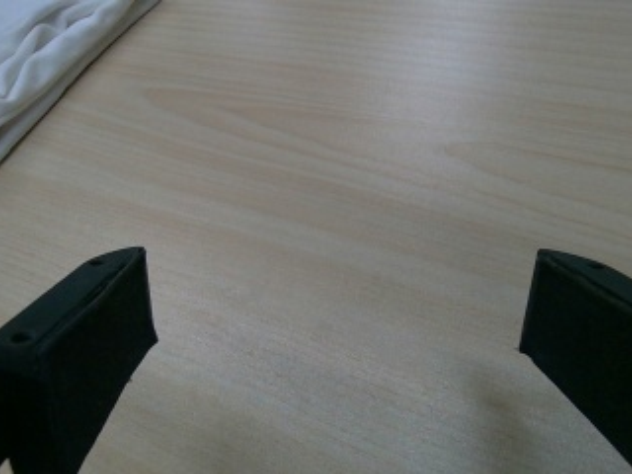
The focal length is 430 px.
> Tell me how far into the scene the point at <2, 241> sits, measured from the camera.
About 15.7 centimeters.
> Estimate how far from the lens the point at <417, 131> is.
About 17.5 centimeters.
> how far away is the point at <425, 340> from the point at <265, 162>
About 9.2 centimeters apart.
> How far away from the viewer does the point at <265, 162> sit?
Around 17.1 centimeters.
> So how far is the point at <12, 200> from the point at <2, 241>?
The distance is about 2.2 centimeters.
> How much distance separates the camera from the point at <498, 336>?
Its depth is about 12.3 centimeters.
